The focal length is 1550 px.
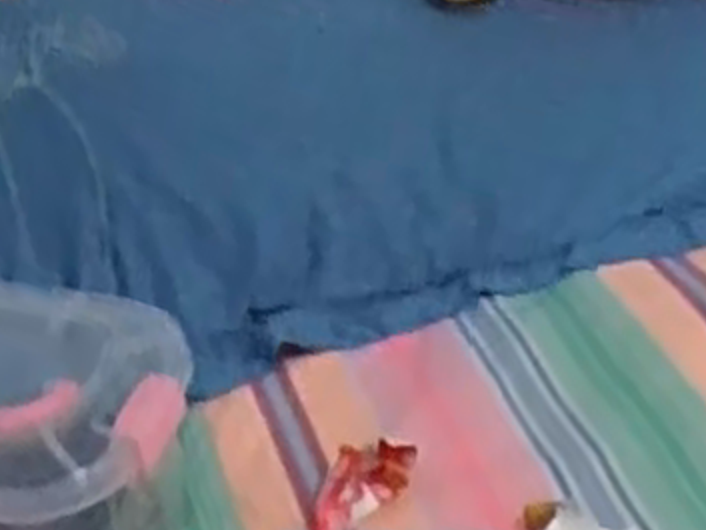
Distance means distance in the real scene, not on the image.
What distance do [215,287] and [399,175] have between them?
13.1cm

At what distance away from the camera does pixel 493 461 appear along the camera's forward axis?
814 millimetres

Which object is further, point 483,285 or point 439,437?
point 483,285

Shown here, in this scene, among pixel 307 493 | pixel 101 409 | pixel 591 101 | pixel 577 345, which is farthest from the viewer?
pixel 591 101

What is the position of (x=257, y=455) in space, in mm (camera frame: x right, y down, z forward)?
(-52, 102, 834)

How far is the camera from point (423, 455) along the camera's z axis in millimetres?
819

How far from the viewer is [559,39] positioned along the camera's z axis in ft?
3.311

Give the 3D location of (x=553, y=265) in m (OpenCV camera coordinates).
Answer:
(0.122, 0.000, 0.942)

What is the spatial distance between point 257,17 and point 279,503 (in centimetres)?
35.8

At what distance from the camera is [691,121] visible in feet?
3.299

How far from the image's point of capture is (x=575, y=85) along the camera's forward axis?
3.274 feet

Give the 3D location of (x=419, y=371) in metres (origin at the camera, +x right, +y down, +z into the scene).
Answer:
(0.038, 0.060, 0.882)

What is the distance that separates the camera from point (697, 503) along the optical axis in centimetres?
76.4

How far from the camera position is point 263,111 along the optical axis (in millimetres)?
964

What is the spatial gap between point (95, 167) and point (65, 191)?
0.023 metres

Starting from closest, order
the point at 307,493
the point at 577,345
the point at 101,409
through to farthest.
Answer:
the point at 101,409 < the point at 307,493 < the point at 577,345

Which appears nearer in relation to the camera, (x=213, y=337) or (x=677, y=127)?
(x=213, y=337)

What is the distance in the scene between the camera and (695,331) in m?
0.884

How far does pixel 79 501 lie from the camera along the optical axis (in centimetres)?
69.0

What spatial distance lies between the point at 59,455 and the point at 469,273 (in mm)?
319

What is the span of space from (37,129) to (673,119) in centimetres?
40.1

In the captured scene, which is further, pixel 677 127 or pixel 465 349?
pixel 677 127

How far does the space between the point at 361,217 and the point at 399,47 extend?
131mm
